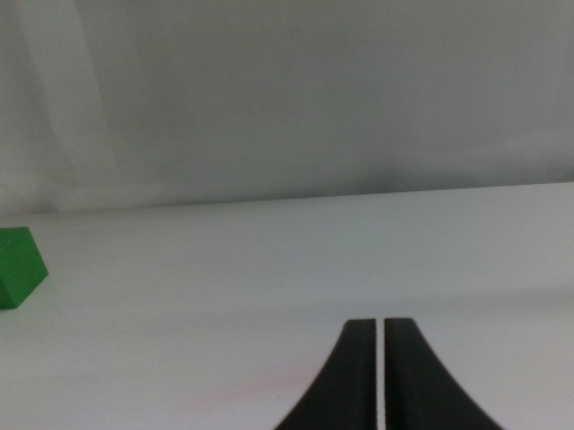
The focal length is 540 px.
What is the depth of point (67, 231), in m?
0.56
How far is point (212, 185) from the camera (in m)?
0.59
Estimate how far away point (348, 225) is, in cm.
52.6
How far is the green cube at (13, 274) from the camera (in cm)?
44.4
